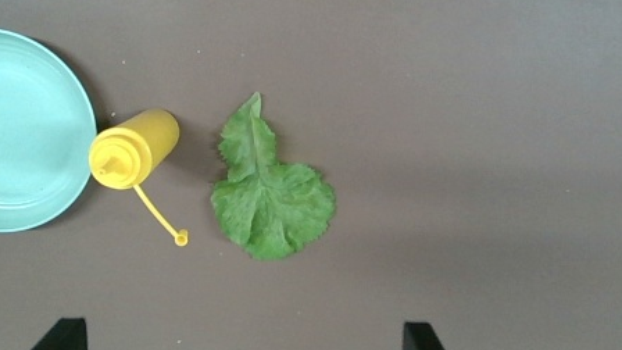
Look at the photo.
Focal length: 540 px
Input: After mirroring the image top-to-bottom, which would appear higher, the yellow squeeze bottle at pixel column 125, row 153 or the green lettuce leaf?
Output: The green lettuce leaf
Input: Someone meant to say 'the right one' of the yellow squeeze bottle at pixel column 125, row 153 and the green lettuce leaf, as the camera sees them, but said 'the left one' by mistake. Which did they intend, the yellow squeeze bottle at pixel column 125, row 153 or the green lettuce leaf?
Output: The green lettuce leaf
Input: Trimming the picture from its left side, which would disappear sooner: the yellow squeeze bottle at pixel column 125, row 153 or the green lettuce leaf?
Output: The yellow squeeze bottle
Input: Using the usual image convention with the origin at the top-left corner, which has a smaller row index: the green lettuce leaf or the yellow squeeze bottle at pixel column 125, row 153?
Output: The yellow squeeze bottle
